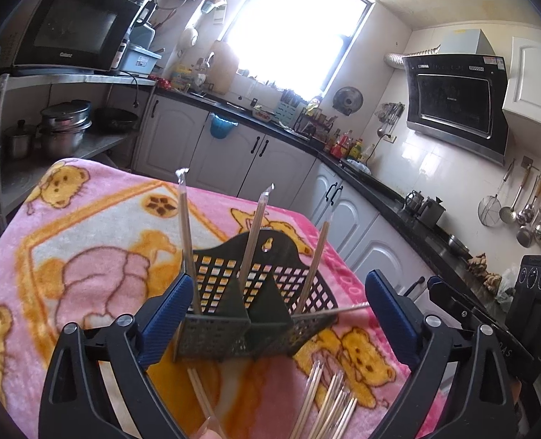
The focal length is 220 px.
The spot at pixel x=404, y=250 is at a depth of 0.68m.
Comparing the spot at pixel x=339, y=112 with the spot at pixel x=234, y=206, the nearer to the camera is the spot at pixel x=234, y=206.
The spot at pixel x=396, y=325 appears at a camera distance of 0.07m.
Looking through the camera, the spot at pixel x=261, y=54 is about 1.65m away.
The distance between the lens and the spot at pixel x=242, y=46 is 1.58m.
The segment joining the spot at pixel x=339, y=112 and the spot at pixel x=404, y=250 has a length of 1.69m.
